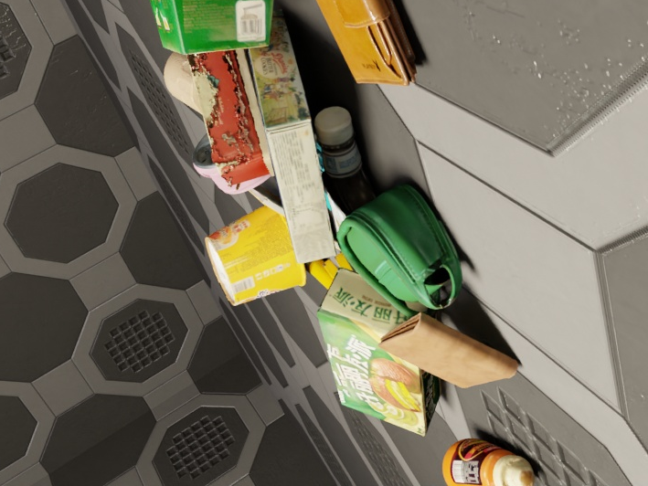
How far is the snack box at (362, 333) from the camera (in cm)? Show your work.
Endpoints: (335, 276), (425, 434)
Actual span ≈ 20.8 cm
Apparent span = √((425 - 335)² + (434 - 276)²) = 182 px
Focal length ≈ 840 px
Distance from the camera = focal length × actual span / apparent span = 840 × 20.8 / 182 = 96.0 cm
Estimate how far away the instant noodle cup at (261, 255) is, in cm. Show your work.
Endpoints: (245, 215), (277, 292)
Actual span ≈ 12.2 cm
Apparent span = √((277 - 245)² + (292 - 215)²) = 83 px
Distance from the camera = focal length × actual span / apparent span = 840 × 12.2 / 83 = 123.5 cm
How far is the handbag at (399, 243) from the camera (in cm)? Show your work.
Endpoints: (368, 202), (443, 309)
Actual span ≈ 12.1 cm
Apparent span = √((443 - 368)² + (309 - 202)²) = 131 px
Distance from the camera = focal length × actual span / apparent span = 840 × 12.1 / 131 = 77.6 cm
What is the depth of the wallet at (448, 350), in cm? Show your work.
Endpoints: (398, 326), (507, 379)
Actual span ≈ 11.4 cm
Apparent span = √((507 - 398)² + (379 - 326)²) = 121 px
Distance from the camera = focal length × actual span / apparent span = 840 × 11.4 / 121 = 79.1 cm
